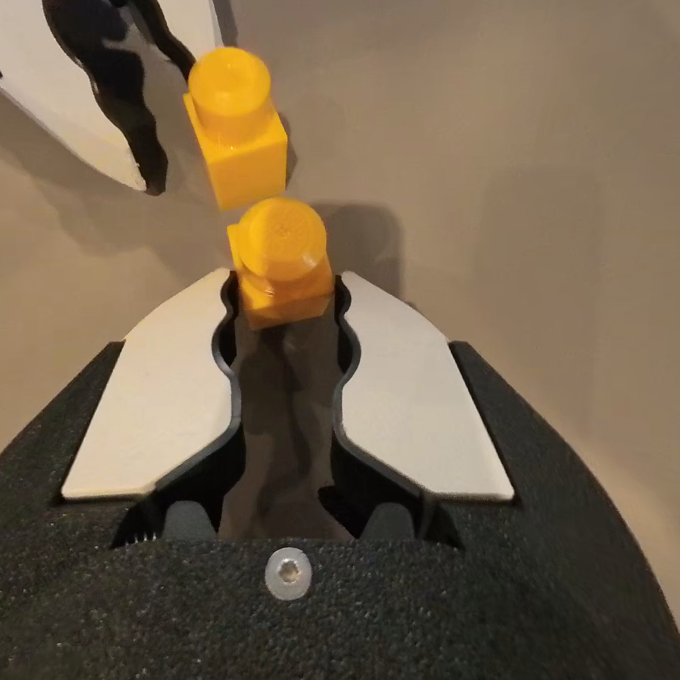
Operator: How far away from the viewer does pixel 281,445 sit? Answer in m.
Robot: 0.157 m, roughly.
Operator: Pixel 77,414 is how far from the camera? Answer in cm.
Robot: Approximately 7.0 cm.
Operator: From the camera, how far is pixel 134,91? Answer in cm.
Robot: 16.6 cm.
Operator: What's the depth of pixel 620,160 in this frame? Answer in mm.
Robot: Roughly 203 mm from the viewpoint.
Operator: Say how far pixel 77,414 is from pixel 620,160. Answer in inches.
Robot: The distance is about 9.8 in.
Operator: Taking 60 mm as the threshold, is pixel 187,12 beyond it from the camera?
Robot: yes
